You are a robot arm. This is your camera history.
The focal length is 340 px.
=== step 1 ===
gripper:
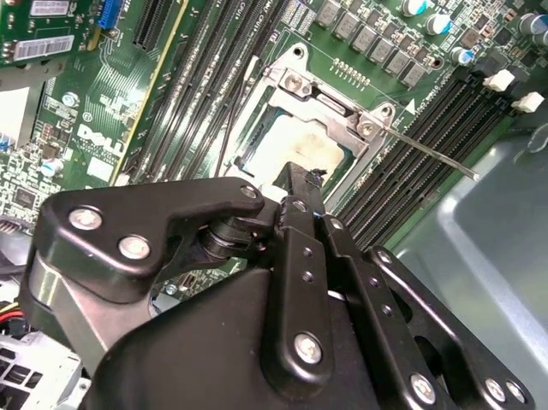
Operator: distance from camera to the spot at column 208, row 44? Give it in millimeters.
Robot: Roughly 164mm.
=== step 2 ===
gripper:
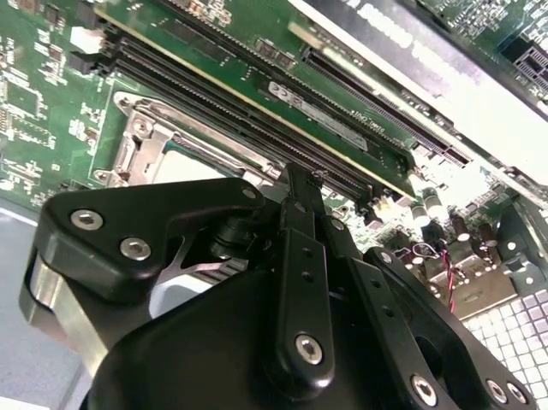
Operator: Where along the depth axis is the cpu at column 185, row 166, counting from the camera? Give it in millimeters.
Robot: Approximately 172mm.
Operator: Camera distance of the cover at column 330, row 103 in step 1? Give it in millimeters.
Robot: About 174mm from the camera.
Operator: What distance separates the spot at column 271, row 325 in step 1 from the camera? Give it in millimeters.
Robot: The depth is 67mm.
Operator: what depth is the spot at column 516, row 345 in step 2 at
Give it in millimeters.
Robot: The spot at column 516, row 345 in step 2 sits about 160mm away.
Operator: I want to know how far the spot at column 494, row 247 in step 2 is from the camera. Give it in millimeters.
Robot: Approximately 188mm.
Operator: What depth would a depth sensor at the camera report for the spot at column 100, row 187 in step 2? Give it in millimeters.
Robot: Around 200mm.
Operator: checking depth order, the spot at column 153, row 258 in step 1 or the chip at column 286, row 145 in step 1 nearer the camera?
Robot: The closer one is the spot at column 153, row 258 in step 1.
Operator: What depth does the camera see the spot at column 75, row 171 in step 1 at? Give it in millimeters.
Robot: I'd estimate 203mm.
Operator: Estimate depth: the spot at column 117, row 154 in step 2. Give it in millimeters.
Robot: It's 175mm away.
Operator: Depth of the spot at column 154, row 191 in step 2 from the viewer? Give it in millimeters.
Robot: It's 89mm away.
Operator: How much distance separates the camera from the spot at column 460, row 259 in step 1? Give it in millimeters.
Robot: The camera is 174mm from the spot at column 460, row 259 in step 1.
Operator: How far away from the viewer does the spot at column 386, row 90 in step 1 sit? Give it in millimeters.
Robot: It's about 175mm away.
